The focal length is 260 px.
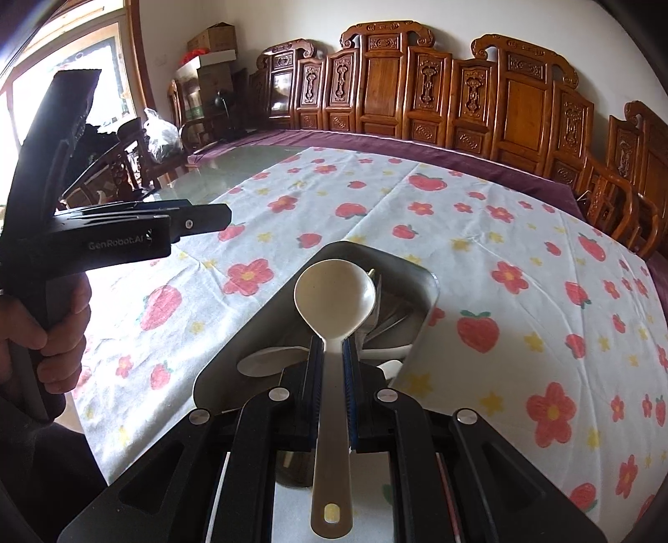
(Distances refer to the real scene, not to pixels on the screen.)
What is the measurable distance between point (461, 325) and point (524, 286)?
0.12m

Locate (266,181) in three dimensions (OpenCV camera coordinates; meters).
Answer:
(-0.148, -0.227, 0.536)

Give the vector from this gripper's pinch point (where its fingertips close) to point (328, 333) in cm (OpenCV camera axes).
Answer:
(-0.4, -0.6, 2.3)

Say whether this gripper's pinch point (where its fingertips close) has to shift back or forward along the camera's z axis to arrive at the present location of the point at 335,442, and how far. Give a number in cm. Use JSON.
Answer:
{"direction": "back", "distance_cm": 4.7}

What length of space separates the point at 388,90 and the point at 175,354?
135.6 centimetres

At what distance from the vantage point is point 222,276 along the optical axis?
1.065ft

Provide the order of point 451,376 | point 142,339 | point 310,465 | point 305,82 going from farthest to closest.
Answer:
point 305,82 > point 142,339 > point 451,376 > point 310,465

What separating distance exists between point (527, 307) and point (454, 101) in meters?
1.09

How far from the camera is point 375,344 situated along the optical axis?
23.4 cm

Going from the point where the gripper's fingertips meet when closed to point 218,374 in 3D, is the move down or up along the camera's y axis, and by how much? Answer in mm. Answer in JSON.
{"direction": "down", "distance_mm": 38}

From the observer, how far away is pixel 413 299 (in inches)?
9.88

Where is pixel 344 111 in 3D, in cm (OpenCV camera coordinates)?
(6.7, -93.0, 118.4)

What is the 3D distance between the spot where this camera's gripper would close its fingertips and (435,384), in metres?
0.13

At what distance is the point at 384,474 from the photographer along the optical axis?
0.15m

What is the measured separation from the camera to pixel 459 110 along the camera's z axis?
0.86 meters

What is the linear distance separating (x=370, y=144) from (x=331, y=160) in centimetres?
54.9

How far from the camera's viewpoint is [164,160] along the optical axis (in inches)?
51.98

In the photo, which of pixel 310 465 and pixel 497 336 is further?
pixel 497 336

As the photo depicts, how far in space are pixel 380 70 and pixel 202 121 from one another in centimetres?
115.8

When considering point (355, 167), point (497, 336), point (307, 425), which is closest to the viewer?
point (307, 425)

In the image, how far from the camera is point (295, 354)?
0.22 m

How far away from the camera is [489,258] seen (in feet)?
1.00

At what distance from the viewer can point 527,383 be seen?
0.595 ft

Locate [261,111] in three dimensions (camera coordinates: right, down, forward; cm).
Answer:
(-50.0, -120.3, 148.1)

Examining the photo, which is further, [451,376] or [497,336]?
[497,336]

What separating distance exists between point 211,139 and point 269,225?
4.902 feet
